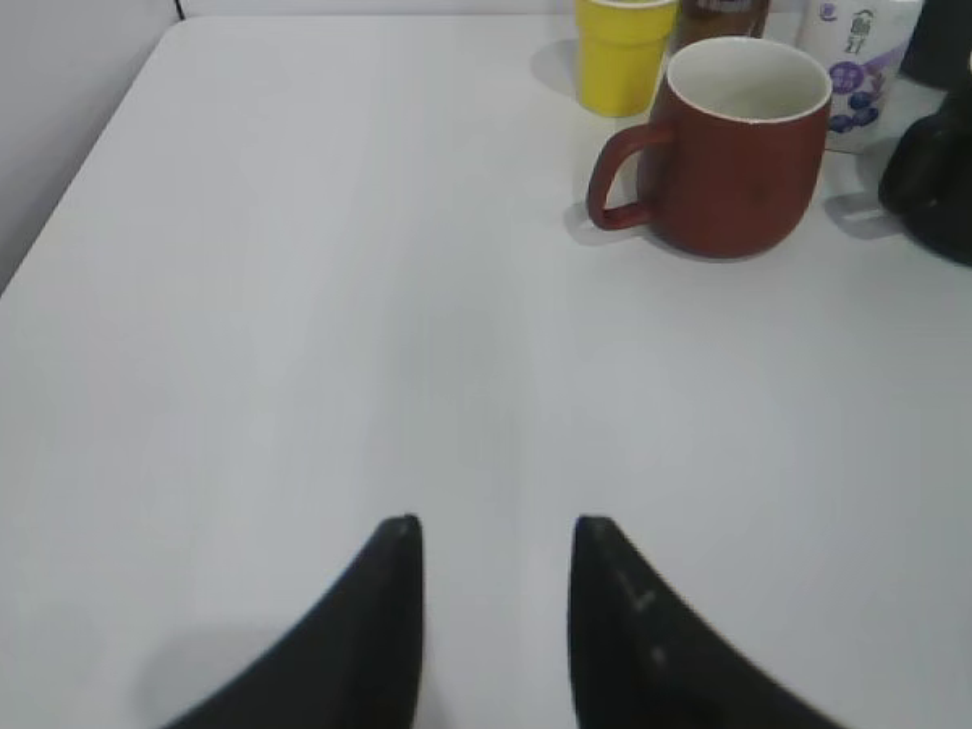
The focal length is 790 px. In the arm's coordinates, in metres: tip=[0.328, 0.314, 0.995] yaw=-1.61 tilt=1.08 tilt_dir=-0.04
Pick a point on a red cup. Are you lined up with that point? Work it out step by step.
Red cup: at (728, 170)
Where the gripper would land if lowered straight down: below the image
Error right in the image ≈ 0.114 m
Error up in the image ≈ 0.264 m
Image right, in the arm's axes = (cos(yaw), sin(yaw)) = (cos(-1.61), sin(-1.61)) = (-0.039, -0.999)
Image up, in the arm's axes = (-sin(yaw), cos(yaw)) = (0.999, -0.039)
Move = error right × image right + error up × image up = 0.114 × (-0.039, -0.999) + 0.264 × (0.999, -0.039) = (0.259, -0.124) m
Target = tip + move = (0.328, 0.314) + (0.259, -0.124) = (0.587, 0.190) m
Distance to move = √(0.259² + (-0.124)²) = 0.287 m
Lined up (within 0.02 m)? 0.287 ≥ 0.02, so no
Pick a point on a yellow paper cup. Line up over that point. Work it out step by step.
Yellow paper cup: at (625, 36)
Where the gripper would land if lowered straight down: below the image
Error right in the image ≈ 0.080 m
Error up in the image ≈ 0.397 m
Image right, in the arm's axes = (cos(yaw), sin(yaw)) = (cos(-1.61), sin(-1.61)) = (-0.039, -0.999)
Image up, in the arm's axes = (-sin(yaw), cos(yaw)) = (0.999, -0.039)
Move = error right × image right + error up × image up = 0.080 × (-0.039, -0.999) + 0.397 × (0.999, -0.039) = (0.393, -0.095) m
Target = tip + move = (0.328, 0.314) + (0.393, -0.095) = (0.721, 0.219) m
Distance to move = √(0.393² + (-0.095)²) = 0.404 m
Lined up to begin with (within 0.02 m)? 0.404 ≥ 0.02, so no
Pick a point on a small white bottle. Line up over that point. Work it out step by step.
Small white bottle: at (857, 39)
Where the gripper would land if lowered straight down: below the image
Error right in the image ≈ 0.197 m
Error up in the image ≈ 0.360 m
Image right, in the arm's axes = (cos(yaw), sin(yaw)) = (cos(-1.61), sin(-1.61)) = (-0.039, -0.999)
Image up, in the arm's axes = (-sin(yaw), cos(yaw)) = (0.999, -0.039)
Move = error right × image right + error up × image up = 0.197 × (-0.039, -0.999) + 0.360 × (0.999, -0.039) = (0.352, -0.211) m
Target = tip + move = (0.328, 0.314) + (0.352, -0.211) = (0.680, 0.103) m
Distance to move = √(0.352² + (-0.211)²) = 0.410 m
Lined up to begin with (within 0.02 m)? 0.410 ≥ 0.02, so no
